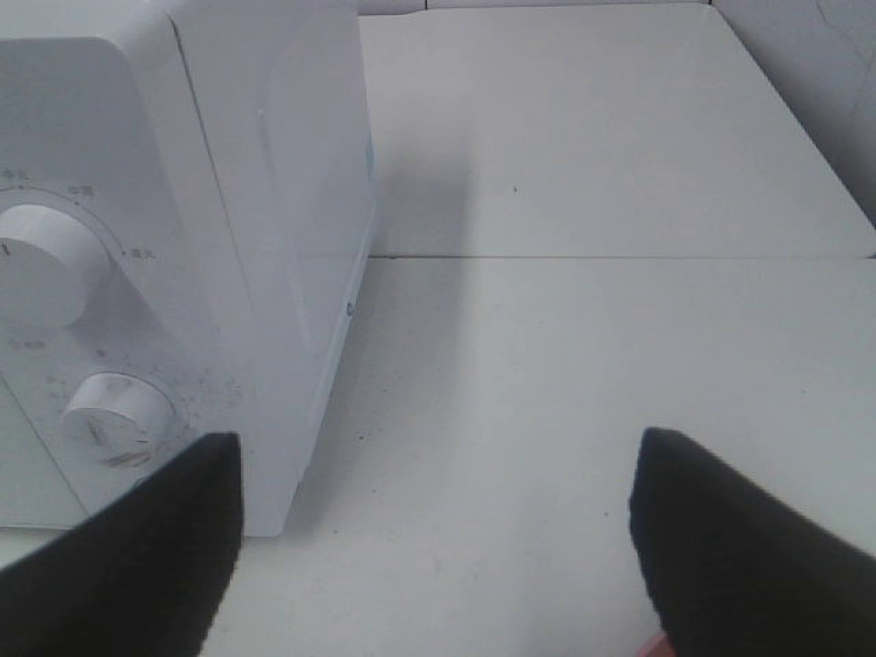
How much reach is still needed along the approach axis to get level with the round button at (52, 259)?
Roughly 100 mm

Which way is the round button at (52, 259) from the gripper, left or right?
Left

